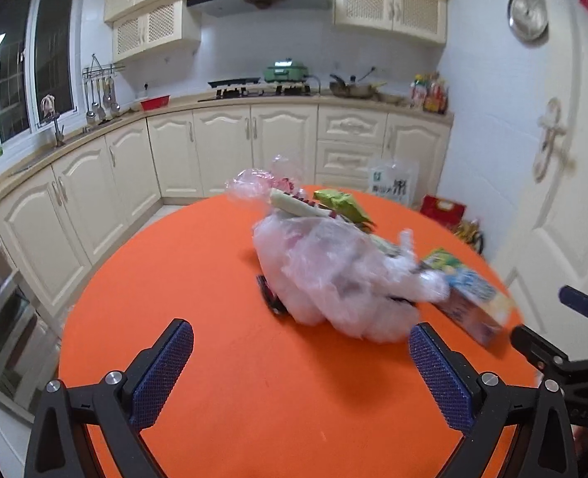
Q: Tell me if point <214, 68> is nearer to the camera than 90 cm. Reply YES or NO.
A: NO.
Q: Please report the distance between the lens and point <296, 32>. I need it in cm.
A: Roughly 154.2 cm.
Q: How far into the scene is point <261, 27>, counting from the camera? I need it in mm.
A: Close to 1554 mm.
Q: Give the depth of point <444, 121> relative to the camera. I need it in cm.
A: Roughly 137.3 cm.
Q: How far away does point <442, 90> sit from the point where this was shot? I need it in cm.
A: I'd estimate 139.6 cm.
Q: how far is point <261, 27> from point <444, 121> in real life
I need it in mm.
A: Around 1523 mm, point to point.
